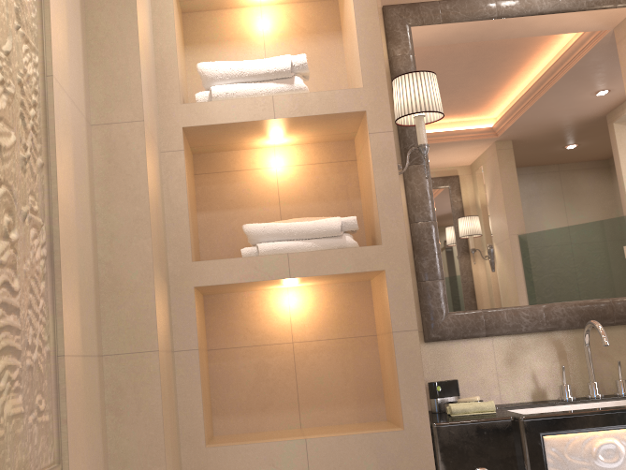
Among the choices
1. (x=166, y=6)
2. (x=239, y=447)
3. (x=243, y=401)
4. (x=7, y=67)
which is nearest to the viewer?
(x=7, y=67)

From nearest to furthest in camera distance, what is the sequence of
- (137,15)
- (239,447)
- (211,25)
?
(137,15), (239,447), (211,25)

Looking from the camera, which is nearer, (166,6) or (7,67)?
(7,67)

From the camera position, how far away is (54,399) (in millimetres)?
1753

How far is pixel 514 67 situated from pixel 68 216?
201cm

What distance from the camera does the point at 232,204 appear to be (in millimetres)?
3031

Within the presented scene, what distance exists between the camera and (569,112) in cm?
326

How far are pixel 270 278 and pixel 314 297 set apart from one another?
1.34 feet

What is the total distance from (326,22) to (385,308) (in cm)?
115

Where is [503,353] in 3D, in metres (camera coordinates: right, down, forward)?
(0.69, 0.43, 3.13)

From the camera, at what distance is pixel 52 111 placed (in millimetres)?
1856

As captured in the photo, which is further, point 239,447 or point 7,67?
point 239,447

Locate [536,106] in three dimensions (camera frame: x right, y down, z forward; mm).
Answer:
(859, -498, 3252)

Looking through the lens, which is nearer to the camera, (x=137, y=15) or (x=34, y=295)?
(x=34, y=295)

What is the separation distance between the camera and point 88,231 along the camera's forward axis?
7.01 ft

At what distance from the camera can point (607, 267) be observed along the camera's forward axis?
3.18 m

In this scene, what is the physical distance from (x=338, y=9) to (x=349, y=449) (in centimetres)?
162

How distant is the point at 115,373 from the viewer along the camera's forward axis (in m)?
2.20

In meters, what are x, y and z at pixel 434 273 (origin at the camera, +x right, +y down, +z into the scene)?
(0.45, 0.14, 3.12)

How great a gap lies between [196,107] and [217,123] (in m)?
0.09

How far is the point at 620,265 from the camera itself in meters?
3.18

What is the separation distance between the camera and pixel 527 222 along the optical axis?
10.5 feet

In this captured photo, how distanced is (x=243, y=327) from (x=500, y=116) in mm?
1274
